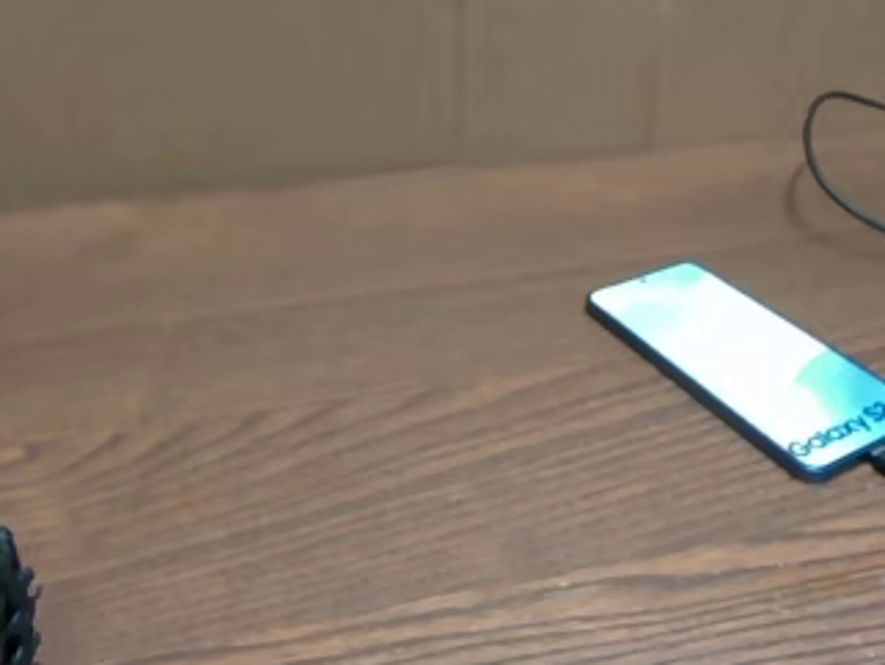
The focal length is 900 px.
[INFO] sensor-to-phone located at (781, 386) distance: 40.0 centimeters
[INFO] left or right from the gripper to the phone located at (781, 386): Right
